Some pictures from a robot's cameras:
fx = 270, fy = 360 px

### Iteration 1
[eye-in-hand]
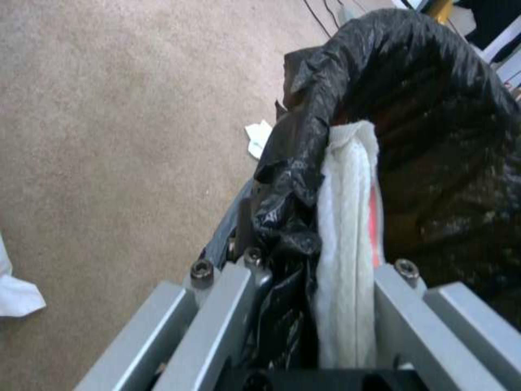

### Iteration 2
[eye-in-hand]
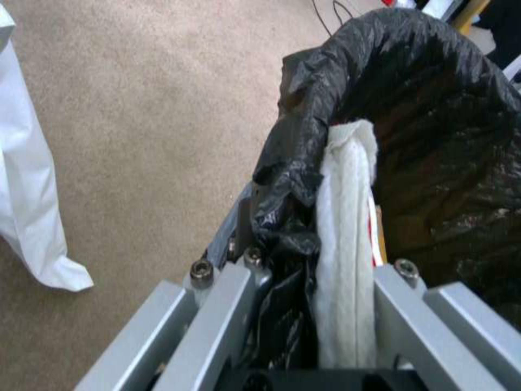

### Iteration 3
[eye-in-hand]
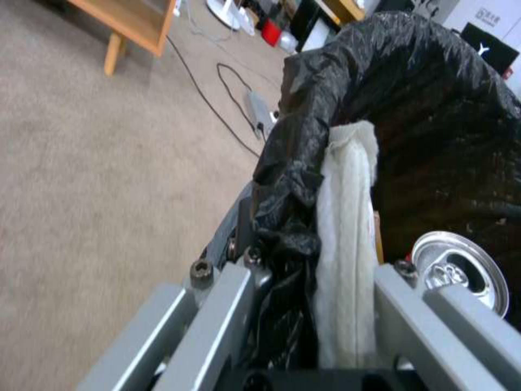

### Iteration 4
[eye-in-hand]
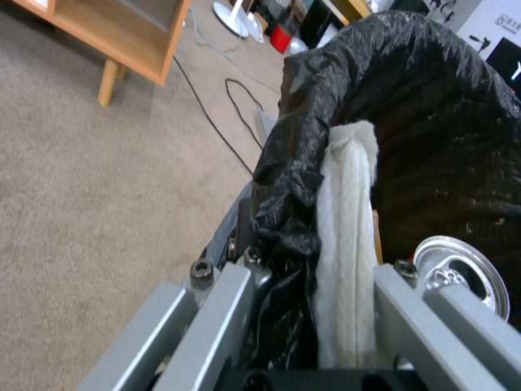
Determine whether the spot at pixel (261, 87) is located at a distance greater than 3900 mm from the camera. nope
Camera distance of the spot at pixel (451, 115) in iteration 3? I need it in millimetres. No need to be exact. 174 mm
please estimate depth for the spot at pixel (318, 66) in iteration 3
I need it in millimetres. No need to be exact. 115 mm
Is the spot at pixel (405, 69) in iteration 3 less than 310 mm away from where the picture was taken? yep
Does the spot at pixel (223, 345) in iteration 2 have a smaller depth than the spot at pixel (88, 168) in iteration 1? yep
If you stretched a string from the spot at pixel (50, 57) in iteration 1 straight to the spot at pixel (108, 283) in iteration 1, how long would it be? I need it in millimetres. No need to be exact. 364 mm
